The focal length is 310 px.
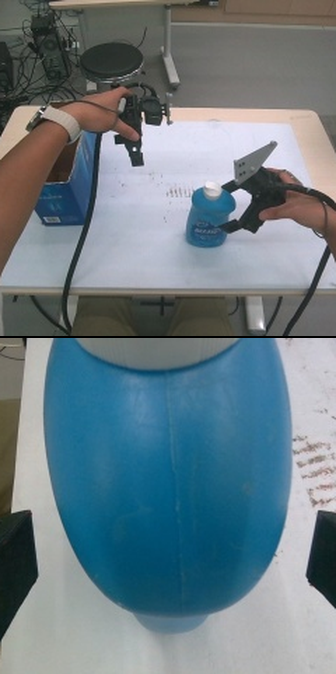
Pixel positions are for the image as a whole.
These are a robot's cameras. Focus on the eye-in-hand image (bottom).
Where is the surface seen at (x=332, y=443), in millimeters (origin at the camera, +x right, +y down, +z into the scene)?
(129, -49, 251)

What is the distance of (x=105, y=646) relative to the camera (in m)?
0.190

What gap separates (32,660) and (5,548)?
153 mm

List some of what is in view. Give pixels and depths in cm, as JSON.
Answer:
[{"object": "bottle", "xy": [168, 478], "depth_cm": 4.9}]

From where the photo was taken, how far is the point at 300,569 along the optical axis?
210 mm

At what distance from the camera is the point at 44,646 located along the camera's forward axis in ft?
0.623

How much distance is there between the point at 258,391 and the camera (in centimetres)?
5.2

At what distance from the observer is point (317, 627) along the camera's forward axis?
0.642ft

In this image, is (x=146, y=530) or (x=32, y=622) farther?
(x=32, y=622)

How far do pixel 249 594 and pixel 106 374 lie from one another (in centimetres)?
18.6

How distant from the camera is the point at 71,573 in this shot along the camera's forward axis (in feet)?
0.687

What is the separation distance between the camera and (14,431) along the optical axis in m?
0.387

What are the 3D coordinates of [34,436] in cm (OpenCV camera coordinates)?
(-11.8, -6.1, 25.9)

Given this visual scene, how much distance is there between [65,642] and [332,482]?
0.724 ft

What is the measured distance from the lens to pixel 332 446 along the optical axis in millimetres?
249

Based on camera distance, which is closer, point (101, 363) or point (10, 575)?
point (101, 363)

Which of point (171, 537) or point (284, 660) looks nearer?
point (171, 537)

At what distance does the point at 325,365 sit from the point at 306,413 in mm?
60
